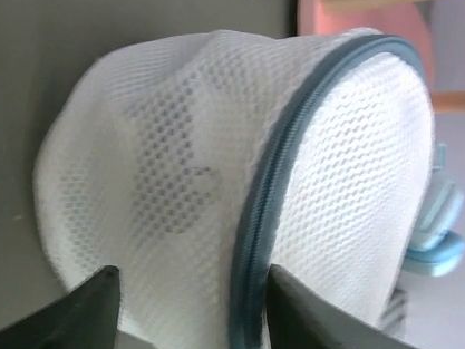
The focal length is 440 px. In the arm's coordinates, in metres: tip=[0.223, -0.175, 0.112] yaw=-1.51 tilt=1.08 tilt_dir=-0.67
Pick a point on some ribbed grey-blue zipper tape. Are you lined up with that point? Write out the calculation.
Ribbed grey-blue zipper tape: at (254, 234)
Where the gripper would land, going straight down: (79, 250)
Offset right in the picture ≈ -0.005 m (as if seen from straight overhead; perspective puts the point's pixel right of the landing spot)
Offset up in the picture ≈ 0.018 m
Picture right, in the arm's axes = (cos(yaw), sin(yaw)) = (cos(-1.51), sin(-1.51)) = (0.061, -0.998)
Picture up, in the arm's axes = (-sin(yaw), cos(yaw)) = (0.998, 0.061)
Move = offset right · picture right + offset up · picture up = -0.005 · (0.061, -0.998) + 0.018 · (0.998, 0.061) = (0.018, 0.006) m
Target = tip + move = (0.223, -0.175) + (0.018, 0.006) = (0.241, -0.169) m
Distance to move = √(0.018² + 0.006²) = 0.019 m
Lined up (within 0.02 m)? 0.019 < 0.02, so yes
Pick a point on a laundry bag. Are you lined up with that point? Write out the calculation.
Laundry bag: at (205, 160)
Where the gripper would land, going straight down: (79, 250)
Offset right in the picture ≈ -0.002 m
Offset up in the picture ≈ 0.039 m
Picture right, in the arm's axes = (cos(yaw), sin(yaw)) = (cos(-1.51), sin(-1.51)) = (0.061, -0.998)
Picture up, in the arm's axes = (-sin(yaw), cos(yaw)) = (0.998, 0.061)
Move = offset right · picture right + offset up · picture up = -0.002 · (0.061, -0.998) + 0.039 · (0.998, 0.061) = (0.039, 0.004) m
Target = tip + move = (0.223, -0.175) + (0.039, 0.004) = (0.262, -0.171) m
Distance to move = √(0.039² + 0.004²) = 0.039 m
Lined up (within 0.02 m)? 0.039 ≥ 0.02, so no
